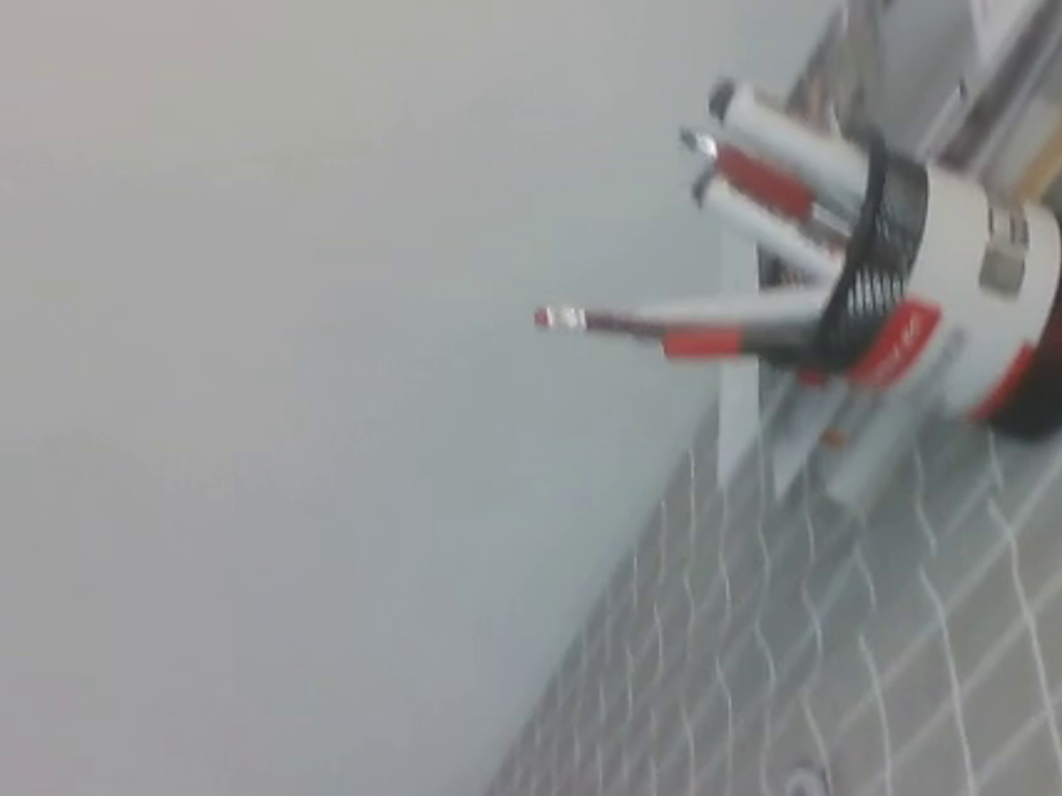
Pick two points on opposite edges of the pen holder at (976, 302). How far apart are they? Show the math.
Real size ≈ 7.1 cm
Edges: (938, 403), (1006, 205)
Apparent size = sqrt((1006 - 938)^2 + (403 - 205)^2) = 209 px
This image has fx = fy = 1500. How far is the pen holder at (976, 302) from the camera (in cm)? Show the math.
Distance from the camera = focal length * real size / apparent size = 1500 * 7.1 / 209 = 51.0 cm
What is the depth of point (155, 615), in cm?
107.6
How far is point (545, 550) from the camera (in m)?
1.073
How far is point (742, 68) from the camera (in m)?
0.829
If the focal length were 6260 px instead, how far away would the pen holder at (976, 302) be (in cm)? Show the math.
Distance from the camera = focal length * real size / apparent size = 6260 * 7.1 / 209 = 212.7 cm
